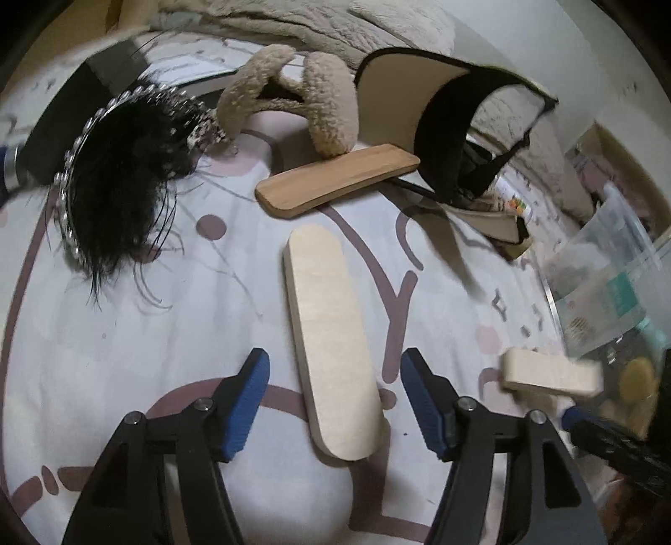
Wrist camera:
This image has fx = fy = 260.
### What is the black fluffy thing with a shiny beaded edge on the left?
It looks like a feathery, beaded accessory, such as a headband.

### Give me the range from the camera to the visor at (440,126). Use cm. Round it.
23 cm

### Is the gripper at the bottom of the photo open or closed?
Open

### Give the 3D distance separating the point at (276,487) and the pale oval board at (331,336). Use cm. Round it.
8 cm

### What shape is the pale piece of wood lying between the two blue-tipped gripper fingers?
Long with rounded ends

